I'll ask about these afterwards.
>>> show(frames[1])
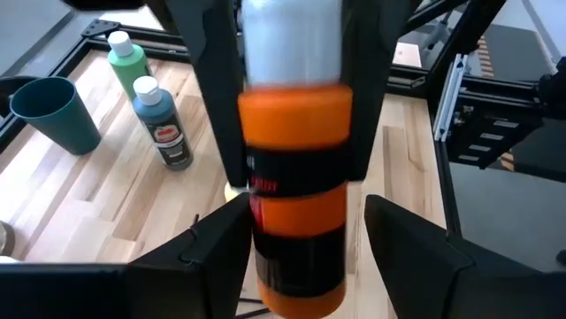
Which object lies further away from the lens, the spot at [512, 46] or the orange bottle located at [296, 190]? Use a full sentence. Given the spot at [512, 46] and the orange bottle located at [296, 190], the farther one from the lens is the spot at [512, 46].
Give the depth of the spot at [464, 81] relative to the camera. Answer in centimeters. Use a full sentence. Measured from the camera, the spot at [464, 81] is 58.9 centimeters away.
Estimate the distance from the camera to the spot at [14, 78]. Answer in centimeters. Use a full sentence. Along the camera's viewing axis, the spot at [14, 78] is 49.7 centimeters out.
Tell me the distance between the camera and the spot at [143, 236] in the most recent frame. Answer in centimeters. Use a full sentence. The z-distance from the camera to the spot at [143, 236] in the most recent frame is 40.6 centimeters.
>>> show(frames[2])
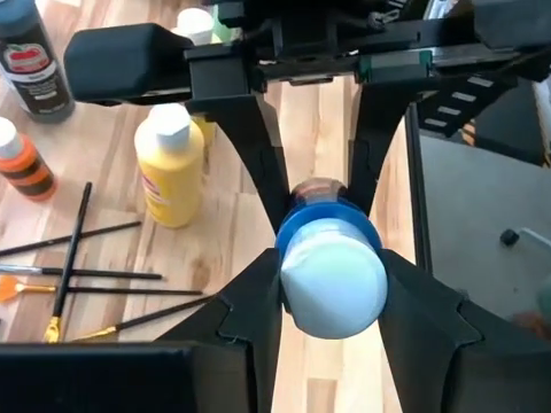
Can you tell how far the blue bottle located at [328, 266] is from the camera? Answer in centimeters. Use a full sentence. The distance between the lens and the blue bottle located at [328, 266] is 8.8 centimeters.
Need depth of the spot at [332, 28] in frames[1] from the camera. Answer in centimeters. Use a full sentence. The camera's distance to the spot at [332, 28] in frames[1] comes out to 7.1 centimeters.
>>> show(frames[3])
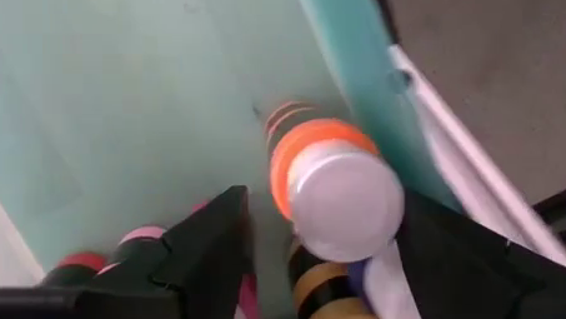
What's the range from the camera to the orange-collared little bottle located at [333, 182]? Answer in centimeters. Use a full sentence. The orange-collared little bottle located at [333, 182] appears at a camera distance of 9.7 centimeters.
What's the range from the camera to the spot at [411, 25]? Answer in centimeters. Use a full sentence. The distance between the lens and the spot at [411, 25] is 99.3 centimeters.
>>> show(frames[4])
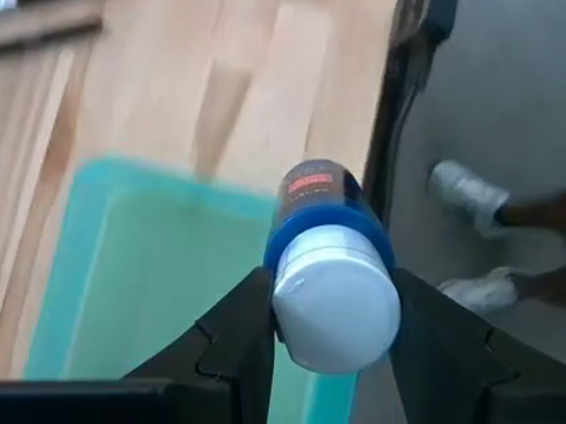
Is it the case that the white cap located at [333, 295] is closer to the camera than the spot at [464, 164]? yep
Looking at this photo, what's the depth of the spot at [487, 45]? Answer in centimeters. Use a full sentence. The spot at [487, 45] lies at roughly 136.4 centimeters from the camera.
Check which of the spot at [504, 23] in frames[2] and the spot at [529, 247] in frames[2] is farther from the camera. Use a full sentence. For the spot at [504, 23] in frames[2] versus the spot at [529, 247] in frames[2], the deeper object is the spot at [529, 247] in frames[2].
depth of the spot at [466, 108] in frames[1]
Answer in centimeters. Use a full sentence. The spot at [466, 108] in frames[1] has a depth from the camera of 59.0 centimeters.
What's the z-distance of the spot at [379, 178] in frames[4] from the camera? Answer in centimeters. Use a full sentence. The range from the camera to the spot at [379, 178] in frames[4] is 35.6 centimeters.
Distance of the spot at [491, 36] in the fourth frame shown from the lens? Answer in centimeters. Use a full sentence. The z-distance from the camera to the spot at [491, 36] in the fourth frame shown is 137.1 centimeters.
